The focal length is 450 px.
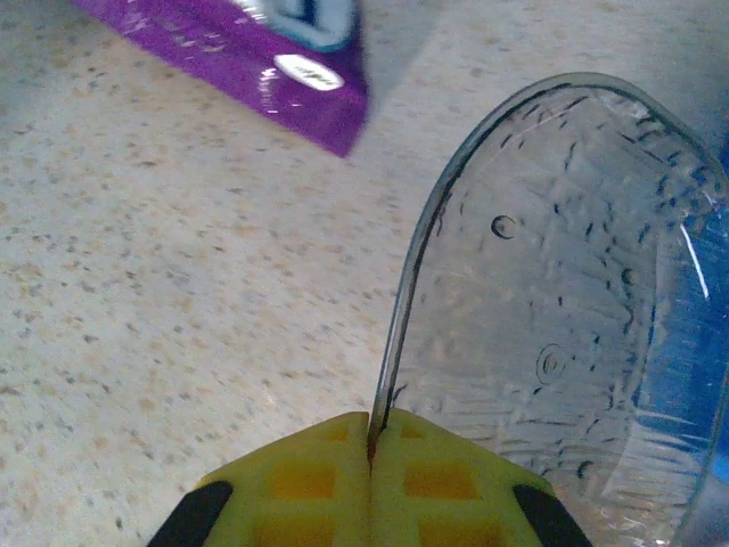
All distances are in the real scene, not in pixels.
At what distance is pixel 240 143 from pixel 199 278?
52 millimetres

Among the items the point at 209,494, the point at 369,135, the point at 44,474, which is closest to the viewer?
the point at 209,494

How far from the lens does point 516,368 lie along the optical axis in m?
0.146

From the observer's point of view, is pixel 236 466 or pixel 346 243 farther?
pixel 346 243

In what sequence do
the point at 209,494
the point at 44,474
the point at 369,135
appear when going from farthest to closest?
the point at 369,135 > the point at 44,474 > the point at 209,494

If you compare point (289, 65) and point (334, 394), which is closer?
point (289, 65)

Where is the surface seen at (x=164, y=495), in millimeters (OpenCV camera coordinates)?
(-69, 77, 152)

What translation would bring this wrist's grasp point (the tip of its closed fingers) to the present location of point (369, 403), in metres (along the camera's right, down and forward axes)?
(0.001, 0.019, 0.089)

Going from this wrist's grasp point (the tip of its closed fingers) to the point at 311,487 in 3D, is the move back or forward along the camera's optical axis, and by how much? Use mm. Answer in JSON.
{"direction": "back", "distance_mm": 23}

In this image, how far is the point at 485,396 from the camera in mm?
139

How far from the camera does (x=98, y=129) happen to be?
0.477ft

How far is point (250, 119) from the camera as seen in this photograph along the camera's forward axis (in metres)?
0.164

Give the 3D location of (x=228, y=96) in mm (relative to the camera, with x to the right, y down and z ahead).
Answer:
(-50, -64, 161)

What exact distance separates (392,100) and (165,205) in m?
0.100

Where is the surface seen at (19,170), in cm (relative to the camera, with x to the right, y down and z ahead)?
(-10.8, -3.2, 13.7)

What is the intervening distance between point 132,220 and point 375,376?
10.8 centimetres

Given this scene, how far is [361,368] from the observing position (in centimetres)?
18.0

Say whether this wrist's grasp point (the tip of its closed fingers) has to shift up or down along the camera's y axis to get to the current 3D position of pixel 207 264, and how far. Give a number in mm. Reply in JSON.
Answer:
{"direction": "up", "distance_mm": 37}

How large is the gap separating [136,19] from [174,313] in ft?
0.296

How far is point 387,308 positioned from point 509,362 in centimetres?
5.8

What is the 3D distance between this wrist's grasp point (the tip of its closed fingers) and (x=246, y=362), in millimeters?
83

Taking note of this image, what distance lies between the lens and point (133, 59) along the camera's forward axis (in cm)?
14.9

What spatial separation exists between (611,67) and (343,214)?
0.177m

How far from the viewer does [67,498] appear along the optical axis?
14.1 cm

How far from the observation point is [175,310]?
0.154m

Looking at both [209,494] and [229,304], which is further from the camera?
[229,304]

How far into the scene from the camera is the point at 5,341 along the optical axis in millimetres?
135
